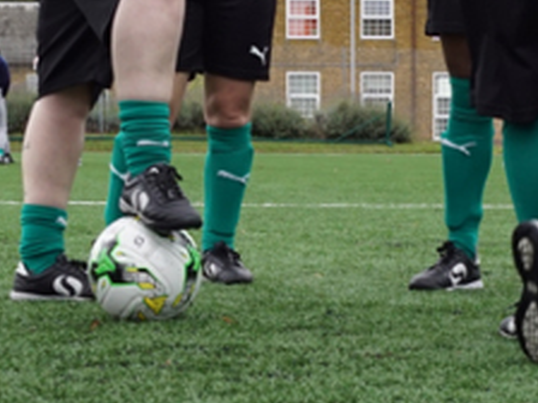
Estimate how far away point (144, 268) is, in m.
3.195
